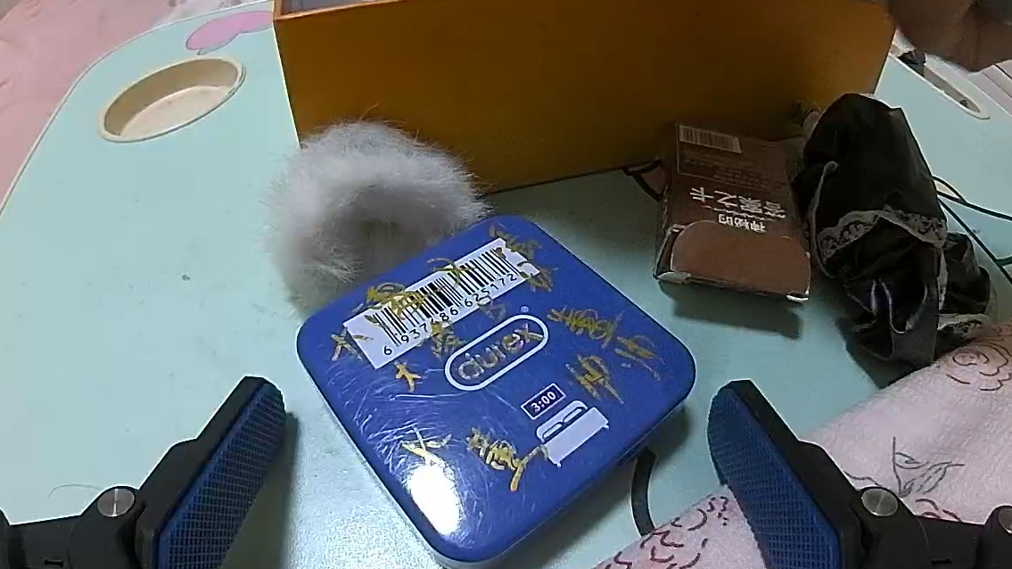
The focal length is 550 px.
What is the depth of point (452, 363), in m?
0.104
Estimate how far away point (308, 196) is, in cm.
12.2
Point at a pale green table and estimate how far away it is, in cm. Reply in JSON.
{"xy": [78, 262], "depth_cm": 14.8}
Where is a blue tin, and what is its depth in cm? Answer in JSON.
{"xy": [497, 387], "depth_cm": 10.0}
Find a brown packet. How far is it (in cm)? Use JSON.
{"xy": [734, 218], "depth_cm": 13.6}
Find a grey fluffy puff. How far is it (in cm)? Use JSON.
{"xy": [364, 209], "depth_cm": 12.3}
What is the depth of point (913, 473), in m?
0.081
